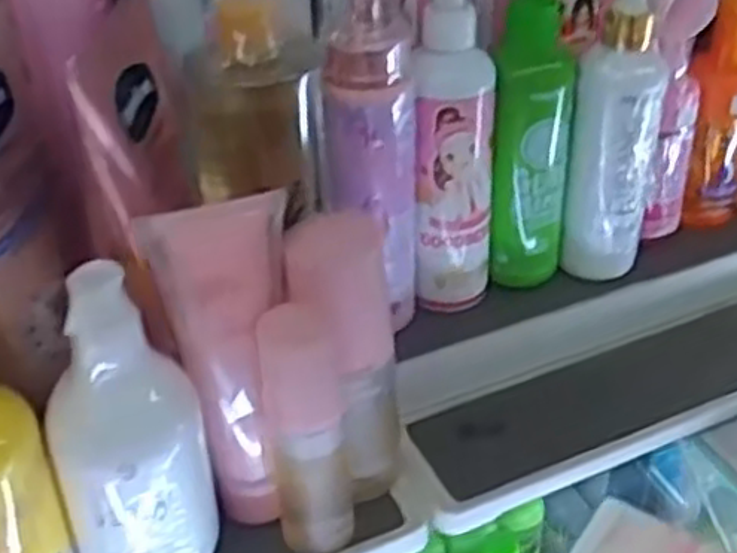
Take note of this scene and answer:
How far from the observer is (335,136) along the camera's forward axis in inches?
17.53

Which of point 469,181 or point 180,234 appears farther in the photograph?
point 469,181

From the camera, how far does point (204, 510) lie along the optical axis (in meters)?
0.43

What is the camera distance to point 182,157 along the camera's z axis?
1.414 feet

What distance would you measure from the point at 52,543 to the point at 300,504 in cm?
10.5

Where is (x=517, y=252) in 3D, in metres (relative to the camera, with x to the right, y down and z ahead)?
(0.087, -0.014, 0.535)

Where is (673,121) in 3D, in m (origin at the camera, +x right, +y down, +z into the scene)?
(0.176, -0.089, 0.519)

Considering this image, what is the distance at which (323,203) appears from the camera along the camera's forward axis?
0.45m

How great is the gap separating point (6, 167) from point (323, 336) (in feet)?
0.48

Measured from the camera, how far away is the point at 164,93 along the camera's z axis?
0.42m

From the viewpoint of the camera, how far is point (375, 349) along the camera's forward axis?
16.93 inches

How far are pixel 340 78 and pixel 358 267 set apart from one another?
9.2 centimetres

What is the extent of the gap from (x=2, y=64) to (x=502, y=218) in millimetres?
268

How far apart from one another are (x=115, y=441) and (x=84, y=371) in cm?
3.2

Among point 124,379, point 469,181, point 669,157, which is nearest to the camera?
point 124,379

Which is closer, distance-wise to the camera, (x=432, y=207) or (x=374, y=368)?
(x=374, y=368)

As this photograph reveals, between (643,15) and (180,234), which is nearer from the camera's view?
(180,234)

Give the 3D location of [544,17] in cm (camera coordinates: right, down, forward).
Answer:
(9.0, -13.3, 46.8)

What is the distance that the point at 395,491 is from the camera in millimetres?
468

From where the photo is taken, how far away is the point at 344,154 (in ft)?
1.48

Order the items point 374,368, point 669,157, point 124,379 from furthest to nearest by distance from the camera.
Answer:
point 669,157
point 374,368
point 124,379

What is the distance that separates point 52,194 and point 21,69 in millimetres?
55

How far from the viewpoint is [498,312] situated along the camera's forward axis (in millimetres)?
559
